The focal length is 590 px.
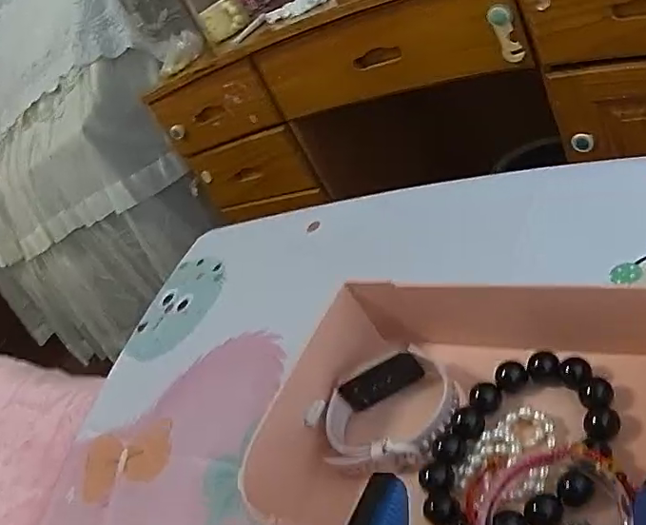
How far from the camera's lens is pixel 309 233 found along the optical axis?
0.595 m

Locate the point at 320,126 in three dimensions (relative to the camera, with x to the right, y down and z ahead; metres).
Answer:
(-0.020, -0.343, 1.476)

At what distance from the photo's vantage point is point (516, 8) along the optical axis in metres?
0.962

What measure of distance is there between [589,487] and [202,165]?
160.7 centimetres

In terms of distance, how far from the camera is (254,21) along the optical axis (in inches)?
59.55

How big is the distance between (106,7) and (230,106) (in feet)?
2.371

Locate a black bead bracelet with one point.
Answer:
(524,448)

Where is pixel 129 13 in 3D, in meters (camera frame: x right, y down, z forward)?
(-0.692, -0.817, 1.770)

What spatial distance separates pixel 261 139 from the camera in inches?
59.89

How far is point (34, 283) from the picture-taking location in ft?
8.642

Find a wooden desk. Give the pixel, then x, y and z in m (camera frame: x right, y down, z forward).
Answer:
[458,58], at (0.242, -0.407, 1.096)

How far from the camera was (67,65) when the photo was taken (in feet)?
6.059

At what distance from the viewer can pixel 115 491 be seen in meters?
0.461

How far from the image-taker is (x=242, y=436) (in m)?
0.420

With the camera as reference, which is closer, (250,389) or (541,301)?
(541,301)

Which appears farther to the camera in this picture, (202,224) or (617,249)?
(202,224)

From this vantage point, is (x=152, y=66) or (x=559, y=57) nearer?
(x=559, y=57)

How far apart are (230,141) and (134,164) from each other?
1.511ft

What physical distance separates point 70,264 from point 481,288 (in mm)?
2310
